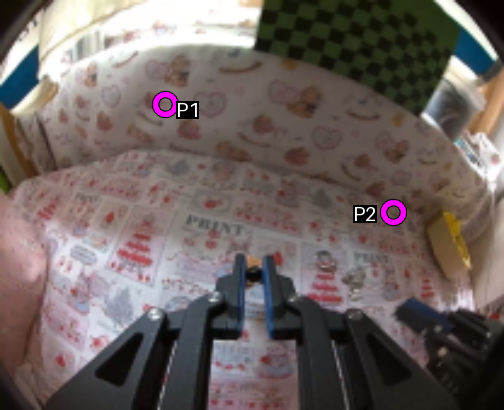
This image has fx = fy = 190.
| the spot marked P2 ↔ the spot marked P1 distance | 34.2 cm |
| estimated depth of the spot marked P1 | 17.8 cm |
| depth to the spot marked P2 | 23.7 cm |
